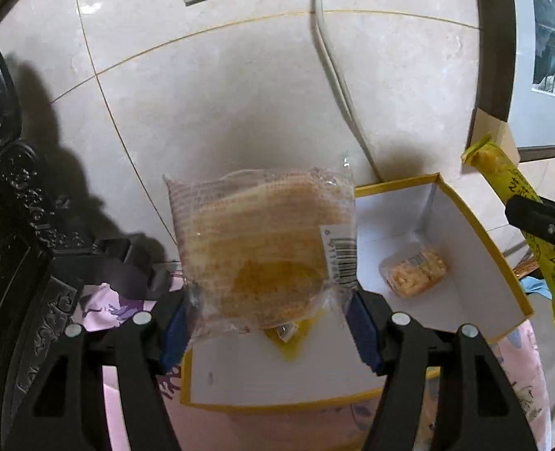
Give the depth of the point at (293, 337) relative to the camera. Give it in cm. About 27.8 centimetres.
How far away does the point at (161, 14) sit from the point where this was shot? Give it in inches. 6.4 inches or so.
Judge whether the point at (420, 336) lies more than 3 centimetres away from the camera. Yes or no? yes
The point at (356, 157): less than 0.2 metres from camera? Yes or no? no
